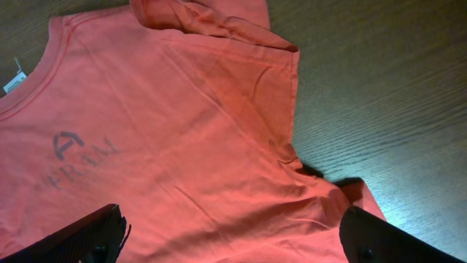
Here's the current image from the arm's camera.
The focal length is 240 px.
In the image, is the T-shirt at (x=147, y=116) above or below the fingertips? above
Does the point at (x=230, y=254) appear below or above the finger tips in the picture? below
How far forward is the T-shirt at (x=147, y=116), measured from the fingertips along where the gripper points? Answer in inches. 7.4 inches
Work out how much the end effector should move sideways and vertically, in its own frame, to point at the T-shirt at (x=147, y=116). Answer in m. 0.101 metres left / 0.029 metres down
